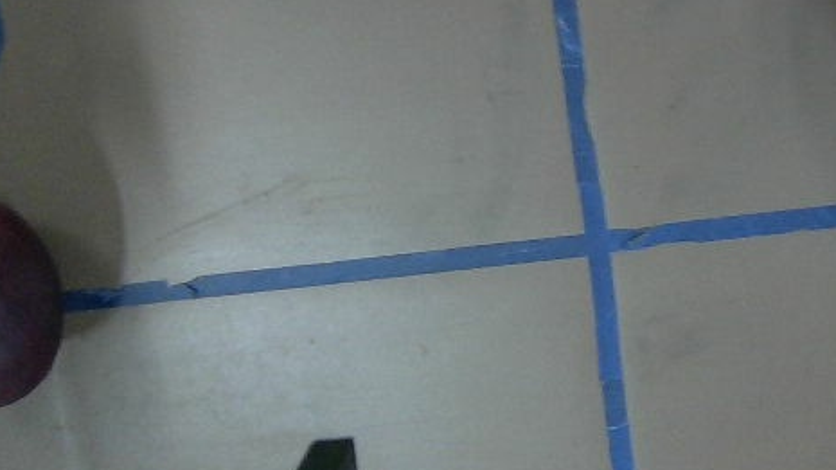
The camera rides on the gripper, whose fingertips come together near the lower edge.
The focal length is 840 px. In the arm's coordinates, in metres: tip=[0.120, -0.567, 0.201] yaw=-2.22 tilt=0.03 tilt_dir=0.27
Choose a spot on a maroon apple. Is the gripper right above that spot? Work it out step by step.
Maroon apple: at (11, 276)
Going straight down, the gripper lands at: (585, 242)
Offset right in the image ≈ -0.233 m
Offset up in the image ≈ -0.005 m
Image right, in the arm's axes = (cos(yaw), sin(yaw)) = (cos(-2.22), sin(-2.22)) = (-0.605, -0.797)
Image up, in the arm's axes = (-sin(yaw), cos(yaw)) = (0.797, -0.605)
Move = offset right × image right + offset up × image up = -0.233 × (-0.605, -0.797) + (-0.005) × (0.797, -0.605) = (0.137, 0.189) m
Target = tip + move = (0.120, -0.567) + (0.137, 0.189) = (0.257, -0.378) m
Distance to move = √(0.137² + 0.189²) = 0.233 m
Lined up (within 0.02 m)? 0.233 ≥ 0.02, so no
